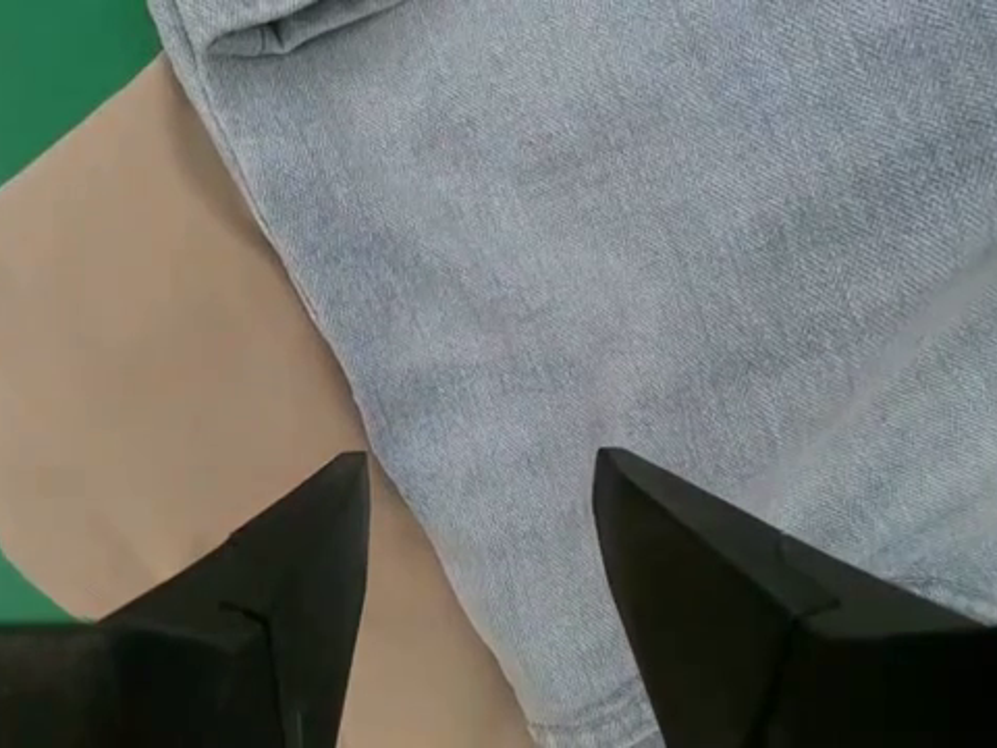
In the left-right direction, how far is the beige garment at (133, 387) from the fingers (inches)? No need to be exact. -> Left by 3 inches
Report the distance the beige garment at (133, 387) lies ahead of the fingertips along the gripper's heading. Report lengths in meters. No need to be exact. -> Approx. 0.07 meters
